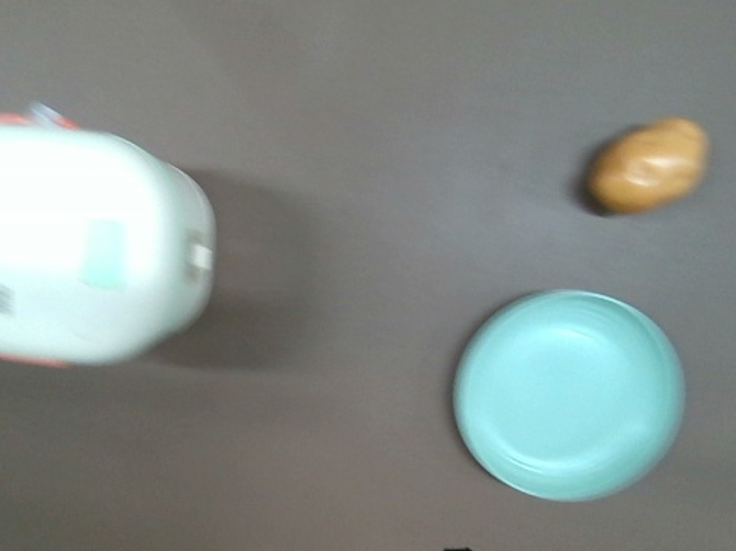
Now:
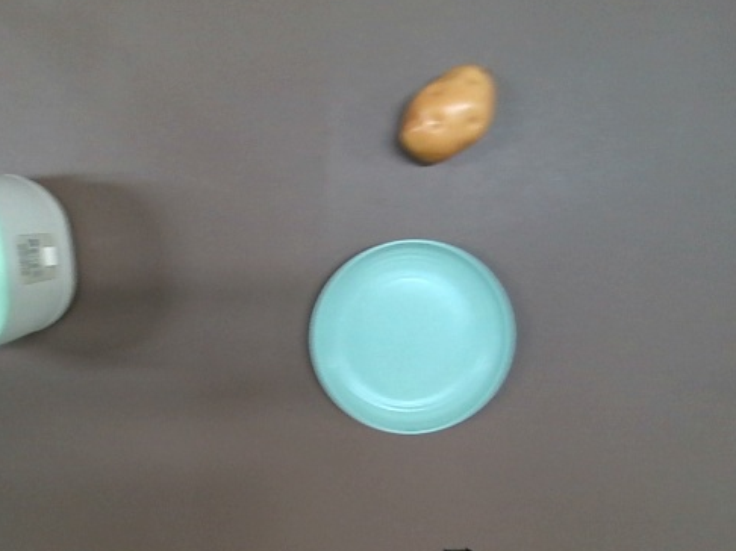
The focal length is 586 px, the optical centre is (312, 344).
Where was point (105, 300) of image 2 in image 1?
[232, 310]
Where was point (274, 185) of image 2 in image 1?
[442, 214]
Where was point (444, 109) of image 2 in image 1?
[652, 161]
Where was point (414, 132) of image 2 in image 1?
[615, 180]
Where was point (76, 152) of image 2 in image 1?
[231, 148]
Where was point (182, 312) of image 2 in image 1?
[316, 335]
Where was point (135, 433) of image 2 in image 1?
[239, 458]
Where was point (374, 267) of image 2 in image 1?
[538, 315]
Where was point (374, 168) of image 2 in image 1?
[553, 211]
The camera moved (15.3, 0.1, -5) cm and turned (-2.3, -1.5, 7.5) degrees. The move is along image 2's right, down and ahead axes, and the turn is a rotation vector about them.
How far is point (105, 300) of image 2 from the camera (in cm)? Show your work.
In image 1: (232, 310)
Lens distortion: small
Without the rotation = (232, 310) rotated by (2.3, 1.5, -7.5) degrees = (242, 296)
Shift in x = 242 - 105 = 137 px
Pixels from centre = 242 - 312 = -70 px
Depth = (focal length * move right - pixels from centre * move ahead) / shift = (586 * 15.3 - (-70) * (-5)) / 137 = (8965.8 - 350) / 137 = 8615.8 / 137 = 62.9 cm
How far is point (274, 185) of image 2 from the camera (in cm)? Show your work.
In image 1: (442, 214)
Lens distortion: small
Without the rotation = (442, 214) rotated by (2.3, 1.5, -7.5) degrees = (440, 171)
Shift in x = 440 - 274 = 166 px
Pixels from centre = 440 - 312 = 128 px
Depth = (focal length * move right - pixels from centre * move ahead) / shift = (586 * 15.3 - 128 * (-5)) / 166 = (8965.8 - (-640)) / 166 = 9605.8 / 166 = 57.9 cm
